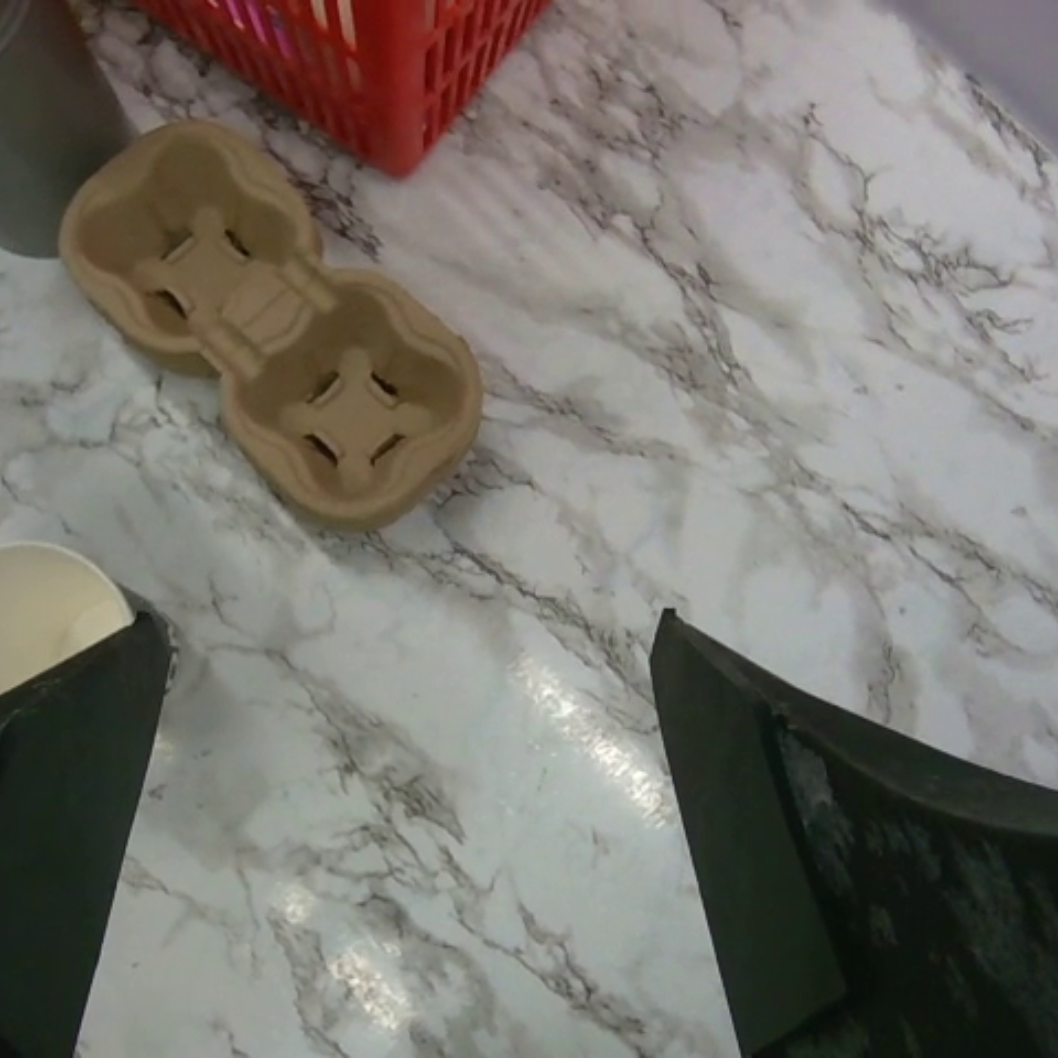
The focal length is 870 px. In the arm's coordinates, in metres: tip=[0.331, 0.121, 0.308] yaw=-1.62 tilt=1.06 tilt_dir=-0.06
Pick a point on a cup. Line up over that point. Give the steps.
Cup: at (20, 607)
Where the gripper would land: (421, 682)
Gap right in the picture: about -0.178 m
Gap up in the picture: about 0.032 m
Picture right, in the arm's axes = (cos(yaw), sin(yaw)) = (cos(-1.62), sin(-1.62)) = (-0.049, -0.999)
Picture up, in the arm's axes = (-sin(yaw), cos(yaw)) = (0.999, -0.049)
Move = gap right * picture right + gap up * picture up = -0.178 * (-0.049, -0.999) + 0.032 * (0.999, -0.049) = (0.041, 0.176) m
Target = tip + move = (0.331, 0.121) + (0.041, 0.176) = (0.372, 0.297) m
Distance to move = sqrt(0.041^2 + 0.176^2) = 0.181 m
Lined up before moving (within 0.02 m)? 0.181 >= 0.02, so no
